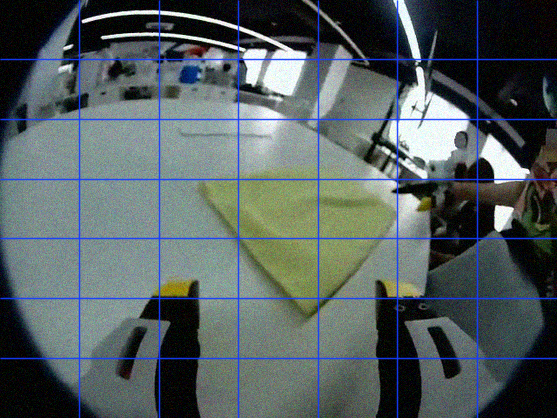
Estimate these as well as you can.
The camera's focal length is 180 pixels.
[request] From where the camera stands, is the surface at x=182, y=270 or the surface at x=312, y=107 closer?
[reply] The surface at x=182, y=270
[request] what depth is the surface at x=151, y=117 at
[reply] 42 centimetres
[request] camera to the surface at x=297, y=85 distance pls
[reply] 407 centimetres
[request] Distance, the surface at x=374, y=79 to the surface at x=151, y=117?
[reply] 505 centimetres
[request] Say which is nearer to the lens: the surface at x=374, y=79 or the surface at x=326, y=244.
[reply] The surface at x=326, y=244
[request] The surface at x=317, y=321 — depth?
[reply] 14 centimetres
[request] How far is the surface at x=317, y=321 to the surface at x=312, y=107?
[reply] 455 centimetres
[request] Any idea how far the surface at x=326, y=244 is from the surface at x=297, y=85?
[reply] 496 centimetres
